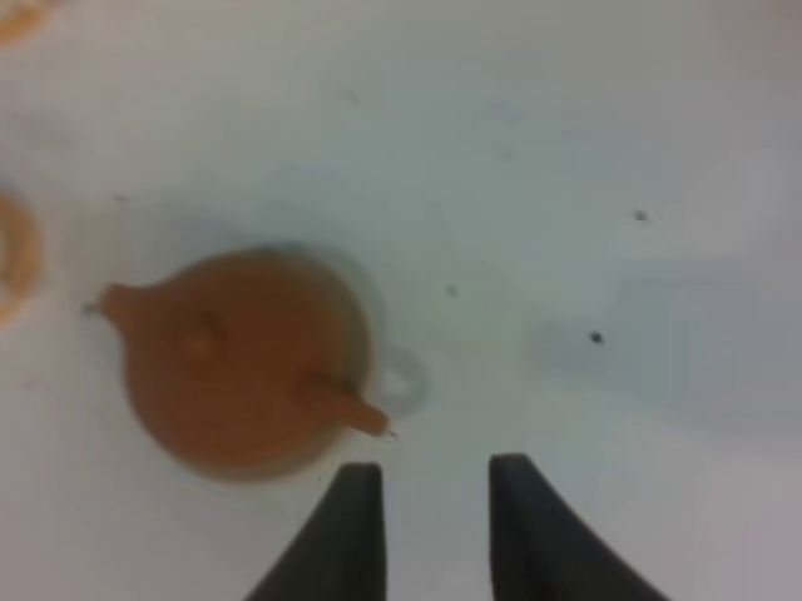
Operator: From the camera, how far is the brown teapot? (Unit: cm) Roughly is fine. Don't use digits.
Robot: twenty-nine centimetres
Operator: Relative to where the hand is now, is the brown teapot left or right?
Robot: left
